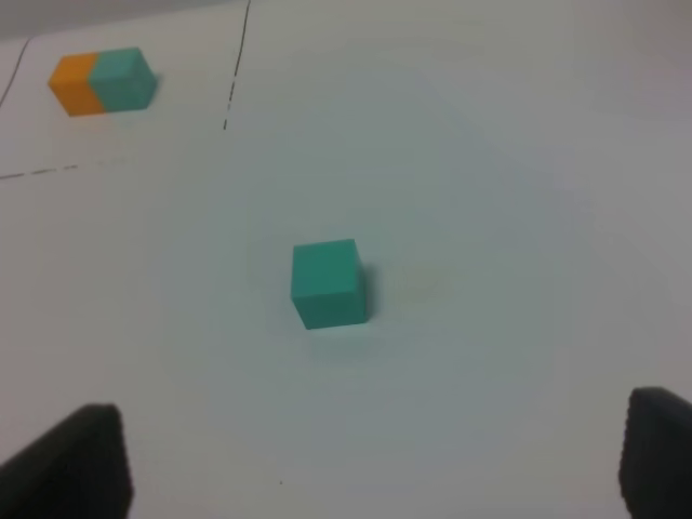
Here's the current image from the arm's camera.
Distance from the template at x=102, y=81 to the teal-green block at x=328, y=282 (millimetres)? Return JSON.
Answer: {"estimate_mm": 342}
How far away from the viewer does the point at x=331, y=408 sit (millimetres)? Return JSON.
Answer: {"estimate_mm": 402}
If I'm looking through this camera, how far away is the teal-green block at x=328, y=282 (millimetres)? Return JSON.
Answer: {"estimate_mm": 408}
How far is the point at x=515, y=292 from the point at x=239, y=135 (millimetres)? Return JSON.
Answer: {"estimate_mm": 288}
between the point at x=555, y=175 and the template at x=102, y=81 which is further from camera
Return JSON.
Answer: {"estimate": "template at x=102, y=81"}
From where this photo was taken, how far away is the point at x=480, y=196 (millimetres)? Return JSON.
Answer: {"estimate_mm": 490}
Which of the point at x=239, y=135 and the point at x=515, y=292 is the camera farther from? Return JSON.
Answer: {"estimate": "point at x=239, y=135"}
